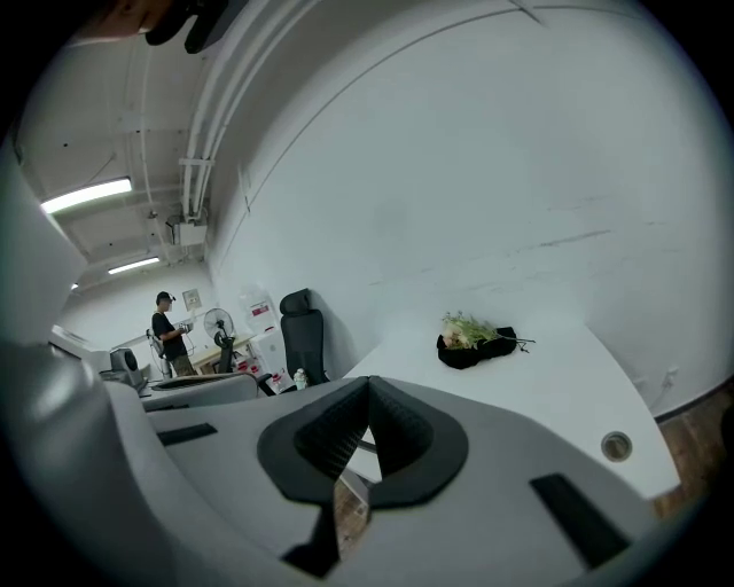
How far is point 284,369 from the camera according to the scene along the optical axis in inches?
61.08

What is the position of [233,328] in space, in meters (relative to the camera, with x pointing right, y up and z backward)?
(-3.393, -0.906, -3.670)

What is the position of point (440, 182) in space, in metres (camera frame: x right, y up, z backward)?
(0.275, 0.418, -0.571)

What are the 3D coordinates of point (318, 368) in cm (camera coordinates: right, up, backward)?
(-32.8, -49.5, -105.2)

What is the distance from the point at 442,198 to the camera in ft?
1.932

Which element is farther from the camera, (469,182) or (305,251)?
(305,251)

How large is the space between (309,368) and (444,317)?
942mm

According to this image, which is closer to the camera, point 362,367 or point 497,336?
point 497,336

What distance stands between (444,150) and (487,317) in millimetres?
665

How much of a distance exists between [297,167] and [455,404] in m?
1.377

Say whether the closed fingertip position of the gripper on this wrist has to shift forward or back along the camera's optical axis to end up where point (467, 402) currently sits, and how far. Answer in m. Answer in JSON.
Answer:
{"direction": "back", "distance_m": 0.038}

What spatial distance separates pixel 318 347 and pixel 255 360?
4.916 ft

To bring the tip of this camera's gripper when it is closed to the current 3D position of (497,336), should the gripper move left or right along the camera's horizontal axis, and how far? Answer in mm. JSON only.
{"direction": "right", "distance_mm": 464}

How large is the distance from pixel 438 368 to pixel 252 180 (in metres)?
2.156

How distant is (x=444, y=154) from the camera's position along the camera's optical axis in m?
0.526

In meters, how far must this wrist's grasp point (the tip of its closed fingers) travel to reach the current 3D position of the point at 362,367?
0.661

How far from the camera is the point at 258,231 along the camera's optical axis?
4.904 ft

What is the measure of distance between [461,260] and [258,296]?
1829 mm

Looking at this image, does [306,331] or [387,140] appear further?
[306,331]

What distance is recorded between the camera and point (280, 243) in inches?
51.08

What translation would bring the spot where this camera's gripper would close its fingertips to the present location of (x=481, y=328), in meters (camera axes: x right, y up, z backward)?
(0.426, -0.082, -0.469)

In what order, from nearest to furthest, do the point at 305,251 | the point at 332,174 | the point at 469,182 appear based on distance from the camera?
1. the point at 469,182
2. the point at 332,174
3. the point at 305,251

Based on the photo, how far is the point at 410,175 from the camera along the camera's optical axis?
0.627 m

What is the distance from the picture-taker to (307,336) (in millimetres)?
1133

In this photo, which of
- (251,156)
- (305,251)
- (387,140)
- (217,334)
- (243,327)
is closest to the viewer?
(387,140)

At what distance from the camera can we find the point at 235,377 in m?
0.109

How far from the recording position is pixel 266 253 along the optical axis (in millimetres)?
1490
